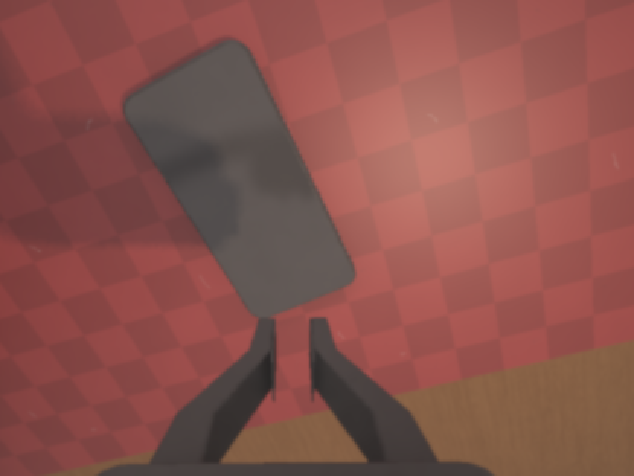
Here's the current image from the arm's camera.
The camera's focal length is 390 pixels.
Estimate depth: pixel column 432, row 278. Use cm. The depth is 25.5 cm.
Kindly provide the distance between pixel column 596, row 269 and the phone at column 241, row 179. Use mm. I get 226 mm.
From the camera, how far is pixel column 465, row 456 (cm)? Its depth is about 133.1 cm.
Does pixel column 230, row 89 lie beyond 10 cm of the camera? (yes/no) Yes
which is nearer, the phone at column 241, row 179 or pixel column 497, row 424 Pretty sure it's the phone at column 241, row 179.
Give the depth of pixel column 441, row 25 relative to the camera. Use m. I'd estimate 0.194 m.
